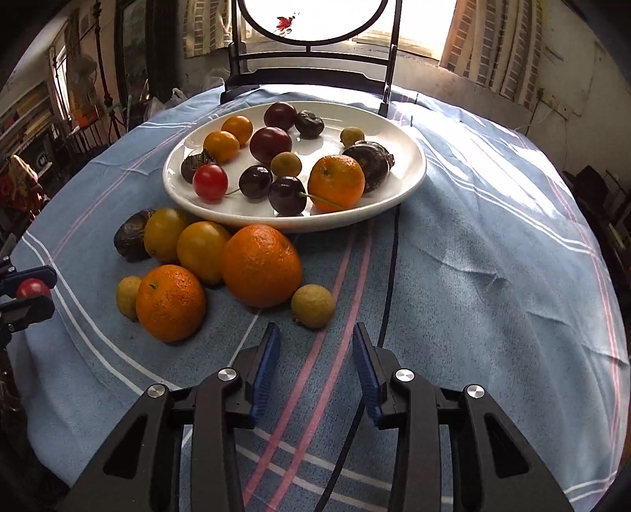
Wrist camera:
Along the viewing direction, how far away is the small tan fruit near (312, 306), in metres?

approx. 0.125 metres

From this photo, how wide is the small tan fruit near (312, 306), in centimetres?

approx. 2.4 centimetres

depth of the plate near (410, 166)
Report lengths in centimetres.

approx. 20.1 centimetres

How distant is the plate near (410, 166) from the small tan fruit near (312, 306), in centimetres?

approx. 16.4 centimetres

